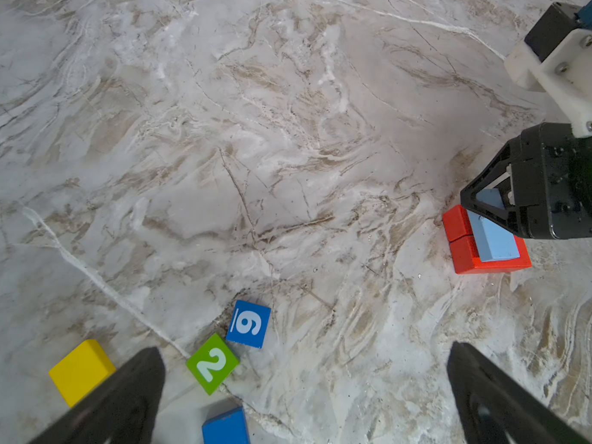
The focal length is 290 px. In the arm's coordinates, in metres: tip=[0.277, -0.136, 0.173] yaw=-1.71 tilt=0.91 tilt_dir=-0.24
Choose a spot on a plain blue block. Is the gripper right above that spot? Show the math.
Plain blue block: at (225, 425)
Where the gripper would land: (279, 354)
Offset right in the image ≈ -0.038 m
Offset up in the image ≈ -0.043 m
Image right, in the arm's axes = (cos(yaw), sin(yaw)) = (cos(-1.71), sin(-1.71)) = (-0.139, -0.990)
Image up, in the arm's axes = (-sin(yaw), cos(yaw)) = (0.990, -0.139)
Move = offset right × image right + offset up × image up = -0.038 × (-0.139, -0.990) + (-0.043) × (0.990, -0.139) = (-0.037, 0.044) m
New position = tip + move = (0.277, -0.136) + (-0.037, 0.044) = (0.240, -0.092) m
Length of the move = √((-0.037)² + 0.044²) = 0.057 m
Lined up (within 0.02 m)? 0.057 ≥ 0.02, so no
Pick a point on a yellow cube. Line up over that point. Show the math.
Yellow cube: at (81, 369)
Where the gripper would land: (279, 354)
Offset right in the image ≈ -0.145 m
Offset up in the image ≈ -0.007 m
Image right, in the arm's axes = (cos(yaw), sin(yaw)) = (cos(-1.71), sin(-1.71)) = (-0.139, -0.990)
Image up, in the arm's axes = (-sin(yaw), cos(yaw)) = (0.990, -0.139)
Move = offset right × image right + offset up × image up = -0.145 × (-0.139, -0.990) + (-0.007) × (0.990, -0.139) = (0.013, 0.145) m
New position = tip + move = (0.277, -0.136) + (0.013, 0.145) = (0.290, 0.009) m
Length of the move = √(0.013² + 0.145²) = 0.146 m
Lined up before the move (within 0.02 m)? 0.146 ≥ 0.02, so no
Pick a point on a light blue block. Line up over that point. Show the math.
Light blue block: at (496, 240)
Where the gripper would land: (279, 354)
Offset right in the image ≈ 0.187 m
Offset up in the image ≈ 0.084 m
Image right, in the arm's axes = (cos(yaw), sin(yaw)) = (cos(-1.71), sin(-1.71)) = (-0.139, -0.990)
Image up, in the arm's axes = (-sin(yaw), cos(yaw)) = (0.990, -0.139)
Move = offset right × image right + offset up × image up = 0.187 × (-0.139, -0.990) + 0.084 × (0.990, -0.139) = (0.057, -0.197) m
New position = tip + move = (0.277, -0.136) + (0.057, -0.197) = (0.334, -0.333) m
Length of the move = √(0.057² + (-0.197)²) = 0.205 m
Lined up before the move (within 0.02 m)? 0.205 ≥ 0.02, so no
